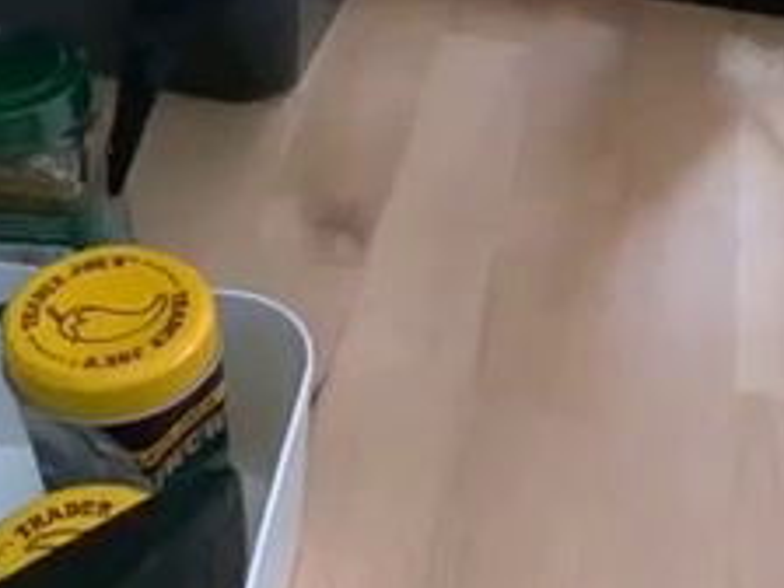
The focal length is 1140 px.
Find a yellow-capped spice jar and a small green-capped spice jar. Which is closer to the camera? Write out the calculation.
Yellow-capped spice jar: pixel (113, 369), depth ≈ 25.1 cm
Small green-capped spice jar: pixel (12, 92), depth ≈ 32.4 cm
Comparison: 25.1 < 32.4
Closer: yellow-capped spice jar
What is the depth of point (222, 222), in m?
0.446
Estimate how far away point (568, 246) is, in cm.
45.0
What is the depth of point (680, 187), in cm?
47.8
